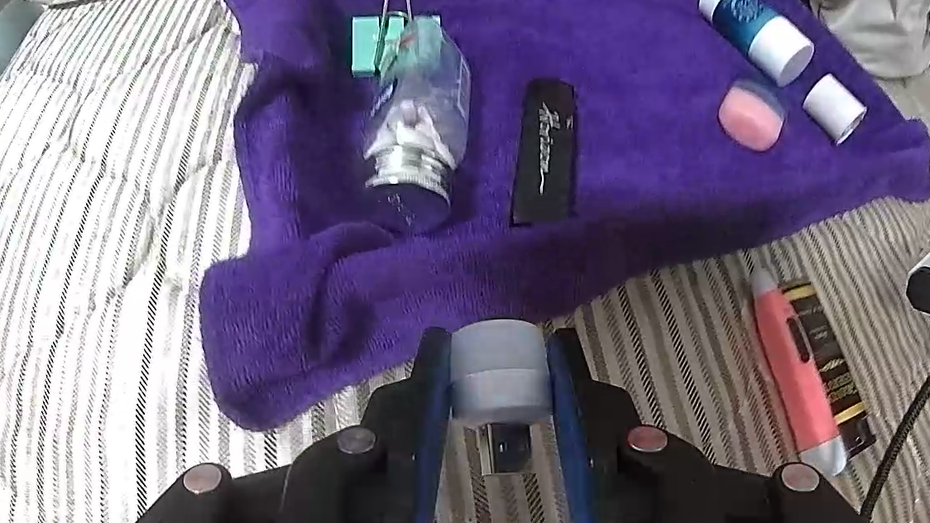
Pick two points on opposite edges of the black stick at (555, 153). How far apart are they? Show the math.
Real span ≈ 2.3 cm
Edges: (517, 150), (576, 156)
Apparent span = sqrt((576 - 517)^2 + (156 - 150)^2) = 59 px
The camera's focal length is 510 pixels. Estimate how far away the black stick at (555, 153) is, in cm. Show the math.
Distance = focal length * real span / apparent span = 510 * 2.3 / 59 = 19.9 cm
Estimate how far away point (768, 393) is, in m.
0.165
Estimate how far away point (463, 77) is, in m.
0.202
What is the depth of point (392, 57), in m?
0.192
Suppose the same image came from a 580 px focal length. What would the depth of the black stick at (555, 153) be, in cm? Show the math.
Distance = focal length * real span / apparent span = 580 * 2.3 / 59 = 22.6 cm
